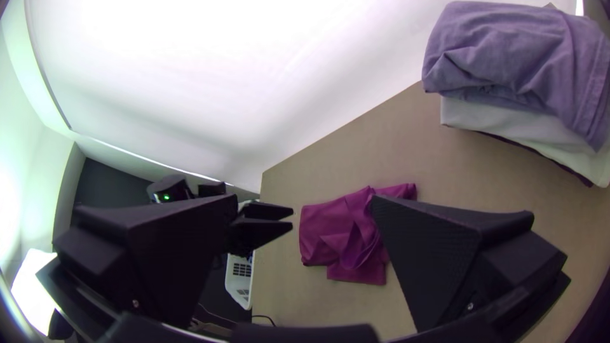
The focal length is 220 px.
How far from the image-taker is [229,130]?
0.793m

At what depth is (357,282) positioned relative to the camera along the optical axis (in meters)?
0.401

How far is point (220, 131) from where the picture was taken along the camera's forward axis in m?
0.806

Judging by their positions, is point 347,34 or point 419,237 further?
point 347,34

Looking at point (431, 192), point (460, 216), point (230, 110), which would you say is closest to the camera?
point (460, 216)

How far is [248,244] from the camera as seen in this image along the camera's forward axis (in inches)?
11.14

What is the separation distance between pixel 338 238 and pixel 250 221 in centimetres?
25.7

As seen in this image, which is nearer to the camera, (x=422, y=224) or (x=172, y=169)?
(x=422, y=224)

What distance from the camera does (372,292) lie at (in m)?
0.366

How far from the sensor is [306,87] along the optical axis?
58.7cm

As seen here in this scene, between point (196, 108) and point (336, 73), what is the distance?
1.564 feet

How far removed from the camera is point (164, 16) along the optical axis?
1.181ft

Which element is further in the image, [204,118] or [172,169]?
[172,169]

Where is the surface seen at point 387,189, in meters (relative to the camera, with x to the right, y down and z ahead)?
(0.164, 0.088, 0.412)

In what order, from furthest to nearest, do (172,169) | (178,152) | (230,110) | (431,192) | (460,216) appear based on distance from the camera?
(172,169) > (178,152) > (230,110) > (431,192) > (460,216)

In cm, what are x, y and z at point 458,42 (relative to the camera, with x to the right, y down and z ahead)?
(20.3, -13.7, 21.3)

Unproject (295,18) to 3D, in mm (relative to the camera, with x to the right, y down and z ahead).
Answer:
(-22, -266, 403)

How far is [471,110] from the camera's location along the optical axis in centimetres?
23.8

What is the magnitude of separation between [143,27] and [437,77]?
2.063ft

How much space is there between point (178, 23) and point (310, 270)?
72.7 centimetres

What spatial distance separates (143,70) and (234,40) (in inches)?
12.97

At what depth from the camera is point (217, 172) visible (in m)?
1.177

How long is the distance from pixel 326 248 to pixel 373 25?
52.0cm
